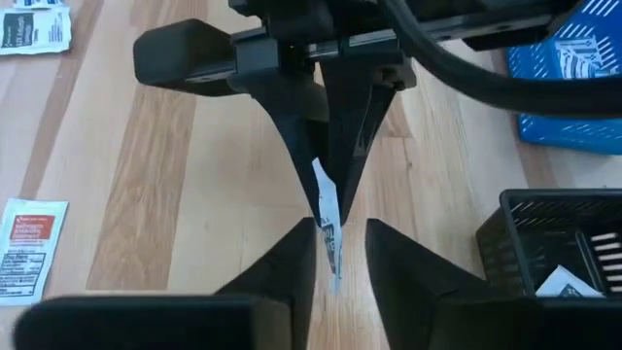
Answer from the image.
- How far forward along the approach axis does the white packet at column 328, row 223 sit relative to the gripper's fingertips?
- 3.4 cm.
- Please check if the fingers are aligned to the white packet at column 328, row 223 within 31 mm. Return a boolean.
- True
